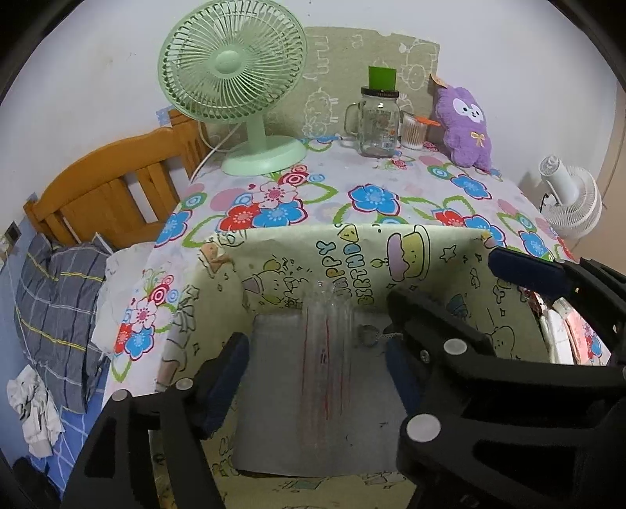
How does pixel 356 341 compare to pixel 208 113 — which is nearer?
pixel 356 341

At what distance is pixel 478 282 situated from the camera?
0.141 meters

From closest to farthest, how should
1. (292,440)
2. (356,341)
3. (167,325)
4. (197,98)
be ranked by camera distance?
1. (292,440)
2. (356,341)
3. (167,325)
4. (197,98)

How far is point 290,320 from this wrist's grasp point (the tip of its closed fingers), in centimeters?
6.5

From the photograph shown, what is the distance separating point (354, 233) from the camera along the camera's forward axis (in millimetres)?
140

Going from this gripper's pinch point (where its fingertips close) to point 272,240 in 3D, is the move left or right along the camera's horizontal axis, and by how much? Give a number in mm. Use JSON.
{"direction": "left", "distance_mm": 25}

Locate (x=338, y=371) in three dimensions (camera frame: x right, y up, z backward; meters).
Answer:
(0.014, -0.058, -0.135)

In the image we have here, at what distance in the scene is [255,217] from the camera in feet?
1.026

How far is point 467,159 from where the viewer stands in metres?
0.402

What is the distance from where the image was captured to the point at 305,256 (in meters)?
0.150

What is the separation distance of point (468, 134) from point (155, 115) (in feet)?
2.374

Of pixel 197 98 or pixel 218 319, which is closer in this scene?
pixel 218 319

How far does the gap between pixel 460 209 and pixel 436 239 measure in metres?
0.238

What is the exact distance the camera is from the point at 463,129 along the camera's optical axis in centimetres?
37.8

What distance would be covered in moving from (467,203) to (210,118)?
426 millimetres

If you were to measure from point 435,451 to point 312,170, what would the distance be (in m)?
0.419

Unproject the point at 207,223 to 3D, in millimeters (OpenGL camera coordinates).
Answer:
(-153, 71, -312)

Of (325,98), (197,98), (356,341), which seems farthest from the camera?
(325,98)

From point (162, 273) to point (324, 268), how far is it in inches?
8.56

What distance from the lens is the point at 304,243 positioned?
0.468 ft

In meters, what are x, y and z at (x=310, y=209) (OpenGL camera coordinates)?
(-0.007, 0.087, -0.318)

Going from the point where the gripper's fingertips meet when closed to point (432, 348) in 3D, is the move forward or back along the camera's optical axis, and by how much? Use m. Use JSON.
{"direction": "back", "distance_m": 0.063}

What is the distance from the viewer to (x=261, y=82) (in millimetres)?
245

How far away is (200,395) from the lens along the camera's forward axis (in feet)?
0.226

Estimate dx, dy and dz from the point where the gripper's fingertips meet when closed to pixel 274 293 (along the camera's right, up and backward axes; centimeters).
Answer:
(-3.0, 2.1, -4.5)

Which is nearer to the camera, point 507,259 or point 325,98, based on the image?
point 507,259

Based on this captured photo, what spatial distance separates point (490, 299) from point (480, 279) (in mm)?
17
